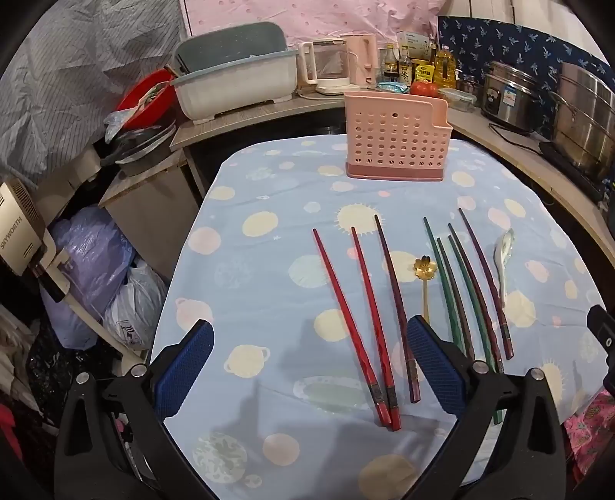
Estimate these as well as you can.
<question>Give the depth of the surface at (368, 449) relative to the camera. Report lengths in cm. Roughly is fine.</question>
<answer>Roughly 13 cm from the viewpoint.</answer>
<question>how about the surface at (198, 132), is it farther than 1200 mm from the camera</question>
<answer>No.</answer>
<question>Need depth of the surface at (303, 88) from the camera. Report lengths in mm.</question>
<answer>It's 723 mm away.</answer>
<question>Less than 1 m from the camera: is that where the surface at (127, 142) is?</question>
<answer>Yes.</answer>
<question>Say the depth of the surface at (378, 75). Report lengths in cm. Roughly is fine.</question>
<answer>The depth is 91 cm.</answer>
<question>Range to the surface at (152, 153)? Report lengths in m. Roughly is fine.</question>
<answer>Somewhere near 0.62 m.</answer>
